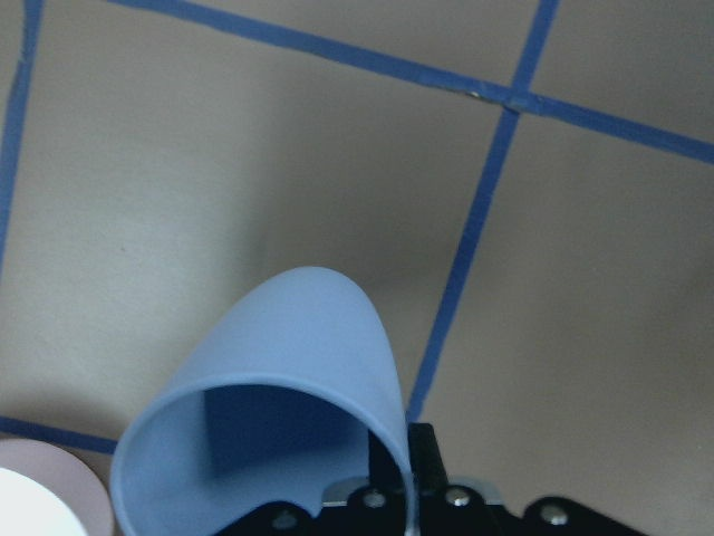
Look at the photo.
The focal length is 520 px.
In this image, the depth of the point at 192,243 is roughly 27.3 cm.
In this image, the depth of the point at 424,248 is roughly 27.7 cm.
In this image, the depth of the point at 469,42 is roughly 25.8 cm.
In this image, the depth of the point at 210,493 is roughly 17.4 cm.
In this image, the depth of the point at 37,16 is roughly 25.0 cm.
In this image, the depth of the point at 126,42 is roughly 25.4 cm.
